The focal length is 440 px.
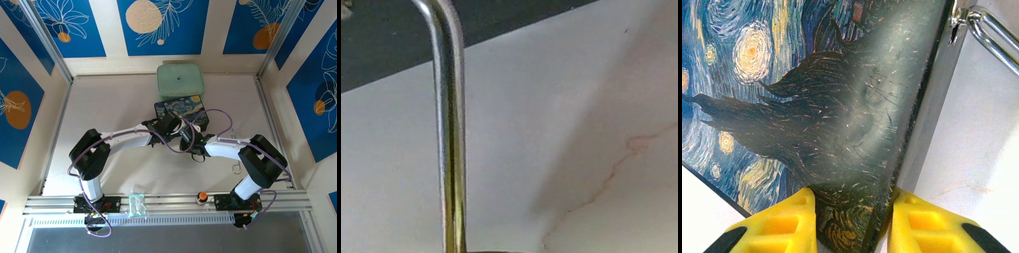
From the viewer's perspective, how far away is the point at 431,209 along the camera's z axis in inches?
3.97

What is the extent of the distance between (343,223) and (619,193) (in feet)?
0.219

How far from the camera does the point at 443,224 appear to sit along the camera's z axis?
75 mm

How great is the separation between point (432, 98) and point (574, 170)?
1.44 inches

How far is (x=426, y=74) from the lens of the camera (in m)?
0.103

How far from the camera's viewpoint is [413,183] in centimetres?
10.2

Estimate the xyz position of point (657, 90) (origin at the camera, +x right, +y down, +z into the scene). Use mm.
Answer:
(30, -7, 91)

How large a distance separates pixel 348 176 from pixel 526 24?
56 millimetres

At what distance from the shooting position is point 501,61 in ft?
0.324

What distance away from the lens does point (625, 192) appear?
9.1 cm

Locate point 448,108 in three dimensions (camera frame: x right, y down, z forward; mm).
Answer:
(-9, -3, 64)

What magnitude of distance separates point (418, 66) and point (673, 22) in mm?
57

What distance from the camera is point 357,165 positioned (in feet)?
0.347

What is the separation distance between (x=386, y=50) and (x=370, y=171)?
0.099 ft

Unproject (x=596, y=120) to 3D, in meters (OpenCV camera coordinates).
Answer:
(0.018, -0.001, 0.093)

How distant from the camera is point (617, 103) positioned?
9.2 cm

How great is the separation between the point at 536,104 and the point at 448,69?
3.8 centimetres

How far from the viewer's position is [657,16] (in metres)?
0.092
